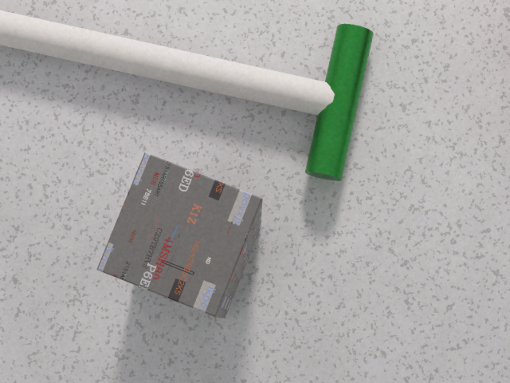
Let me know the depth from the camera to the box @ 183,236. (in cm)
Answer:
About 63.6 cm
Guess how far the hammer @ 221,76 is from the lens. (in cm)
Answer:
About 82.2 cm
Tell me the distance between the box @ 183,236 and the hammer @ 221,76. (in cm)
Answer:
About 21.5 cm
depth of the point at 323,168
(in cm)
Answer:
About 81.3 cm
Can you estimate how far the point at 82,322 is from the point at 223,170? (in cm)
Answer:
About 15.0 cm
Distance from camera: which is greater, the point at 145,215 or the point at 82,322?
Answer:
The point at 82,322
